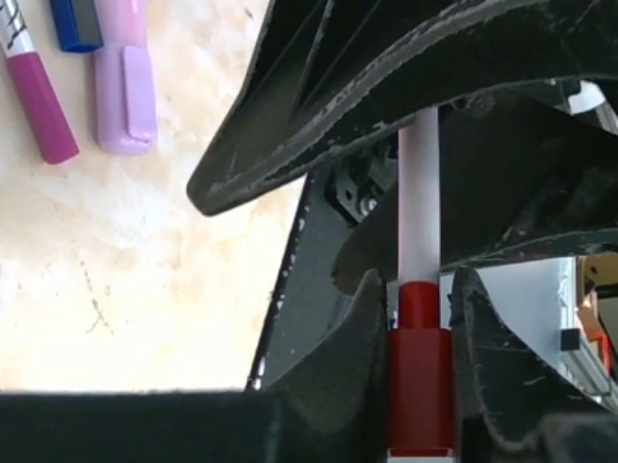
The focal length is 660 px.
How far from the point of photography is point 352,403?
0.076 meters

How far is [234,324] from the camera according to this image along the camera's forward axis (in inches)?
13.48

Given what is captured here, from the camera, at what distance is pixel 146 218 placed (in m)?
0.308

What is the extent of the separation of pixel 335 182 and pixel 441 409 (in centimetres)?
31.7

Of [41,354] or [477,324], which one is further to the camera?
[41,354]

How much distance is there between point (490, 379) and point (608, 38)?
0.050 m

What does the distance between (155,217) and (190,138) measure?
48 mm

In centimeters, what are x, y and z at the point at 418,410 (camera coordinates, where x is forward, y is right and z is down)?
(11.4, 1.9, 3.1)

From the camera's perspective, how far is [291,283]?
0.382 m

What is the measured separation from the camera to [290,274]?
0.382 metres

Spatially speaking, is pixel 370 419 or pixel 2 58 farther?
pixel 2 58

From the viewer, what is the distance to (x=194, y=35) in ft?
1.146

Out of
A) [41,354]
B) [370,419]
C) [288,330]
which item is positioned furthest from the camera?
[288,330]

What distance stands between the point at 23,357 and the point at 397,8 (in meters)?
0.192

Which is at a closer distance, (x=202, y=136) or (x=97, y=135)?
(x=97, y=135)

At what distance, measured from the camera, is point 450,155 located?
183mm

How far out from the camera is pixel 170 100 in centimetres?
32.9

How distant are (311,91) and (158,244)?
7.37 inches

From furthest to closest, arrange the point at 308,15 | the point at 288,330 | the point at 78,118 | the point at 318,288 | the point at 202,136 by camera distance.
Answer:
the point at 318,288, the point at 288,330, the point at 202,136, the point at 78,118, the point at 308,15

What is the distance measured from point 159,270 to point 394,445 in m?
0.214

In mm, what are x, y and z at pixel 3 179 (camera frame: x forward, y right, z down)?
(258, -108, -19)

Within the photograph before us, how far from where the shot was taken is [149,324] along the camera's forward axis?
0.301 meters

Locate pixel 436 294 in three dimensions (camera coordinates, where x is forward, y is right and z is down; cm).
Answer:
(13.3, 2.6, 1.3)
